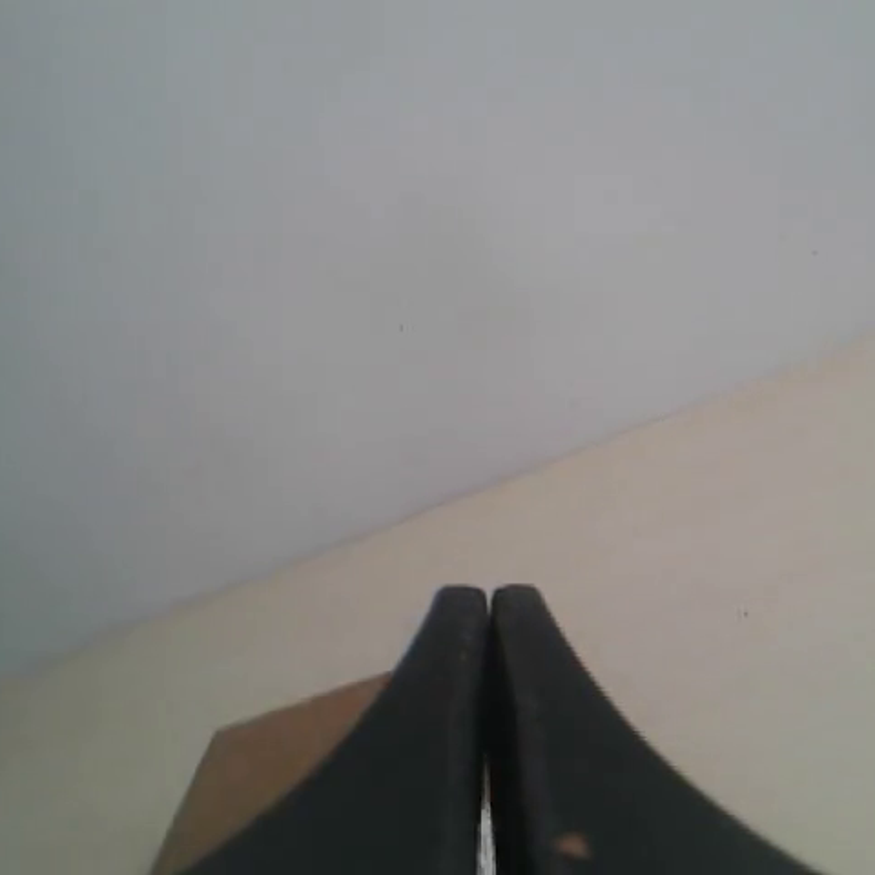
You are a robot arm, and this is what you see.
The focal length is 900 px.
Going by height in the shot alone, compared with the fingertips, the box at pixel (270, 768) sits lower.
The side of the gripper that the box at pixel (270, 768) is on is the left.
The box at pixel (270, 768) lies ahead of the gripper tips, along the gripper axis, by 22.1 centimetres.
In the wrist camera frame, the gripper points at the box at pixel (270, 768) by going down.
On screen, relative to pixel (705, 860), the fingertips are higher.
